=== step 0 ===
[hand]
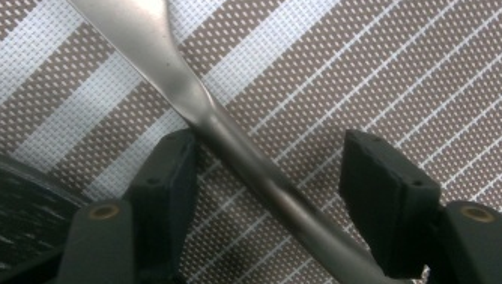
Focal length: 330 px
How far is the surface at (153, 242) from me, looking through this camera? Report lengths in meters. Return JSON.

{"estimate_m": 0.066}

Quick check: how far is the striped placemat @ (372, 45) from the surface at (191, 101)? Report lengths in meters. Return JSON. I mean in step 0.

{"estimate_m": 0.061}

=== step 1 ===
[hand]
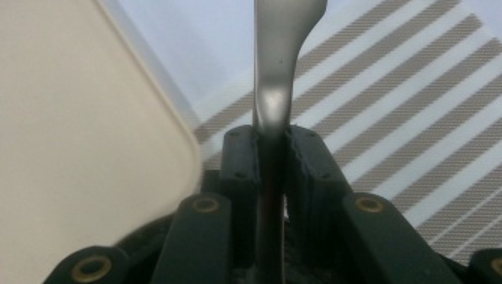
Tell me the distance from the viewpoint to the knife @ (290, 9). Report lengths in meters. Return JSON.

{"estimate_m": 0.085}

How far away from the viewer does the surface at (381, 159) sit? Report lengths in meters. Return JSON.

{"estimate_m": 0.223}

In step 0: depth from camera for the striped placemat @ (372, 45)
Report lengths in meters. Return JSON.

{"estimate_m": 0.106}

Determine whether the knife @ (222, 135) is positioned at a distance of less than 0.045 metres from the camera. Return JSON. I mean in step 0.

{"estimate": false}

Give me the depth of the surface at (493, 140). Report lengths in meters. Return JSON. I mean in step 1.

{"estimate_m": 0.224}

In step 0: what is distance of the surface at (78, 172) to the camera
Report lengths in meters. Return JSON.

{"estimate_m": 0.103}

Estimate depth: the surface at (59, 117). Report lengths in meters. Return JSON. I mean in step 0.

{"estimate_m": 0.098}

